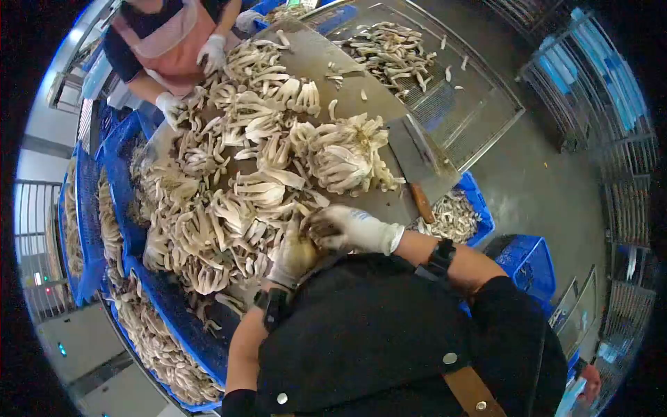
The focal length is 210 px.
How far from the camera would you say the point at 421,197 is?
542 mm

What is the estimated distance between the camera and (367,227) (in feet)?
1.18

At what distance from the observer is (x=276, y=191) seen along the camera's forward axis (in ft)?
1.69

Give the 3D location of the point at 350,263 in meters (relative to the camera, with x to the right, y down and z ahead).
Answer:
(0.019, 0.093, 0.404)

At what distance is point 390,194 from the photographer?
0.55 metres

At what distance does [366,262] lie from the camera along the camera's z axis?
384mm

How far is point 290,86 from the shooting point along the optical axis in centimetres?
53.8

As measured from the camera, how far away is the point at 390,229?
0.37m

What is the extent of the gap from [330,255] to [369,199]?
20.0cm

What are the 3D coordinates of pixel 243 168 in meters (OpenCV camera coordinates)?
(-0.278, -0.133, 0.561)

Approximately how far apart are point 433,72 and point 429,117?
209 mm

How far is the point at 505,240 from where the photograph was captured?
49.81 inches

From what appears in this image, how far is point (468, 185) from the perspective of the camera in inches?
43.22

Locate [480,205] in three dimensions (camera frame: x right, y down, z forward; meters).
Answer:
(0.833, -0.057, 1.077)

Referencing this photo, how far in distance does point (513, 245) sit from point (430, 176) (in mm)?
1318
